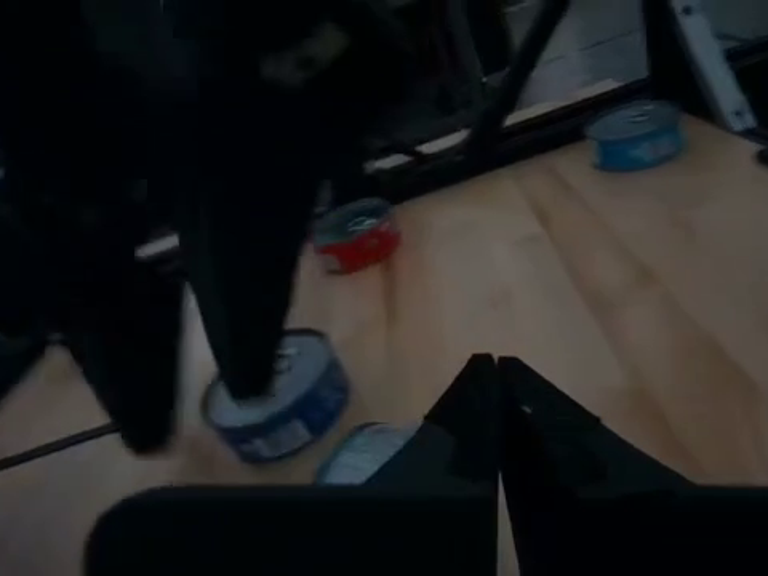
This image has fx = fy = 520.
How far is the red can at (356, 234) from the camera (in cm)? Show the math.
True size ≈ 7.2 cm
Opposite edges: (317, 251), (393, 220)
Size in pixels = √((393 − 317)² + (251 − 220)²) = 82 px
Depth = focal length × true size ÷ size in pixels = 520 × 7.2 ÷ 82 = 45.7 cm
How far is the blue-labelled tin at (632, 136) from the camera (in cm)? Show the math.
True size ≈ 7.2 cm
Opposite edges: (596, 147), (679, 124)
Size in pixels = √((679 − 596)² + (147 − 124)²) = 86 px
Depth = focal length × true size ÷ size in pixels = 520 × 7.2 ÷ 86 = 43.5 cm
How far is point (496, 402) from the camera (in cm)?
8.2
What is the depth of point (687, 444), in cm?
22.8
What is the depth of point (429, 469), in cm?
6.1
